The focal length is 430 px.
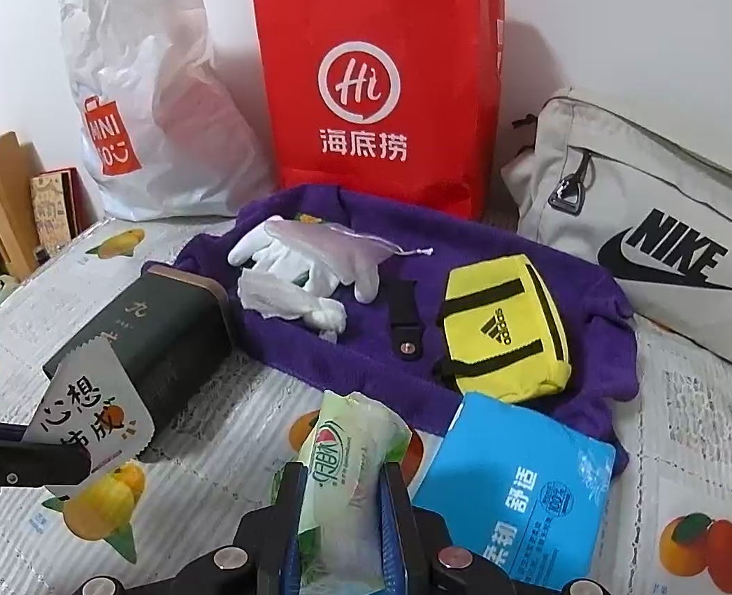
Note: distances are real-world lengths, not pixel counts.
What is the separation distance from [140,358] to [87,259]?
30.5 cm

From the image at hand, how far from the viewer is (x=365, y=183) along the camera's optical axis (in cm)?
44.0

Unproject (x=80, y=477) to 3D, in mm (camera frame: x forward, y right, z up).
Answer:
(143, -123, -73)

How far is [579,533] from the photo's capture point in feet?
0.476

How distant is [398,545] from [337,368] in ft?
0.619

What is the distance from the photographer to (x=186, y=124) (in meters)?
0.406

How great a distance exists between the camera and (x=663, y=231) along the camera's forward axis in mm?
305

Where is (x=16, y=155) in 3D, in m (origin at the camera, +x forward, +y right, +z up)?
(0.687, -0.758, 0.358)

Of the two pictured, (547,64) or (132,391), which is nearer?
(132,391)

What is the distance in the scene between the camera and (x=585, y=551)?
0.139m

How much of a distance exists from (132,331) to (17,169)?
0.842m

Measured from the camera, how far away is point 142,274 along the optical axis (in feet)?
0.970

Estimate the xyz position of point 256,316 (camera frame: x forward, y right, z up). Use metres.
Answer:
(0.286, -0.074, -0.012)

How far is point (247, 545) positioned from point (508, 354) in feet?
0.697

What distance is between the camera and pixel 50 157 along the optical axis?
724 mm

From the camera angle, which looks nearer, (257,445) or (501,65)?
(257,445)

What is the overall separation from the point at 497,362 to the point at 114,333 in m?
0.243

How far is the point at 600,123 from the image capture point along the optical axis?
330mm

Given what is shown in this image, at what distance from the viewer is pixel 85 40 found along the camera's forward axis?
0.327m

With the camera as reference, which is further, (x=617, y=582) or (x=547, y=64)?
(x=547, y=64)

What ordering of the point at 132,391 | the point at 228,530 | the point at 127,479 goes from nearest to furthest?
the point at 132,391 < the point at 228,530 < the point at 127,479

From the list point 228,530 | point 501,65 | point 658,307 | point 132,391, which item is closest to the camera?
point 132,391

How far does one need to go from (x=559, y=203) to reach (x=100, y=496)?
430mm
